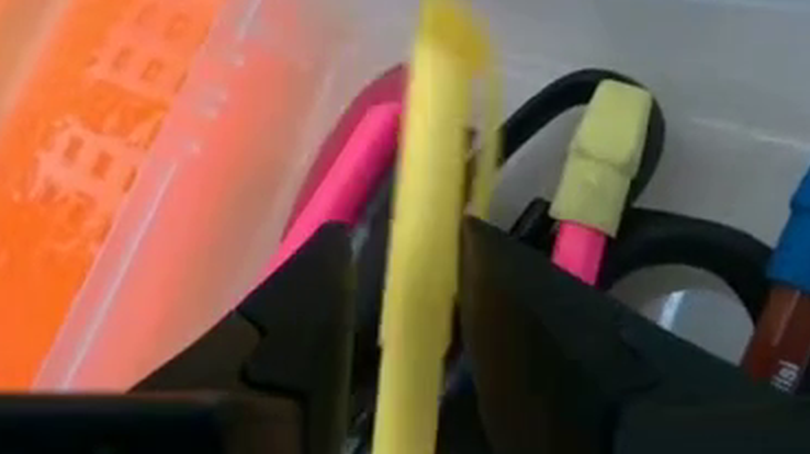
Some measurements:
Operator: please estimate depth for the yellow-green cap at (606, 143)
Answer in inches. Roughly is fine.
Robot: 5 inches
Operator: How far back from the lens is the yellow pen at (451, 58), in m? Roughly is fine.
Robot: 0.12 meters
